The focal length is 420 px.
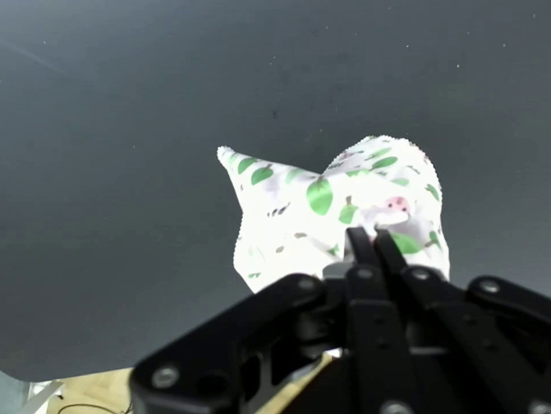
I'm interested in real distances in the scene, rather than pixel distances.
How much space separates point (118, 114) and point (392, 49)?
299mm

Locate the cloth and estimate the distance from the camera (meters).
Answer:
(291, 224), 0.205 meters

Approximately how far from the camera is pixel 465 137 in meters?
0.455

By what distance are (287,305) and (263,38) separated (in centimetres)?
36.6

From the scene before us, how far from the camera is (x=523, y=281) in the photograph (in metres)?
0.546

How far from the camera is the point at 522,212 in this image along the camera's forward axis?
496 mm

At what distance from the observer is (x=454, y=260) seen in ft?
1.761

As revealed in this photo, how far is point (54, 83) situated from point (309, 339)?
0.450 m

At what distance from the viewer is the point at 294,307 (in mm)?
111

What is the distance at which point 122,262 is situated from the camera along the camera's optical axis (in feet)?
1.881

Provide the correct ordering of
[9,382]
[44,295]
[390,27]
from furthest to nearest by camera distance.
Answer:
1. [9,382]
2. [44,295]
3. [390,27]

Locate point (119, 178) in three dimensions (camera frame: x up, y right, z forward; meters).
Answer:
(0.034, -0.185, 0.510)

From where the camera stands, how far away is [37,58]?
1.474ft

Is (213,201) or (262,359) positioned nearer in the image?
(262,359)

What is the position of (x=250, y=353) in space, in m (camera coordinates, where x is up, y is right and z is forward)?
(-0.034, -0.006, 0.097)

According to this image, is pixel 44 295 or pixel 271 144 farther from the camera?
pixel 44 295

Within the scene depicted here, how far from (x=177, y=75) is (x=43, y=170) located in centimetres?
20.9

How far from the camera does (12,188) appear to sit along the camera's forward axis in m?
0.529
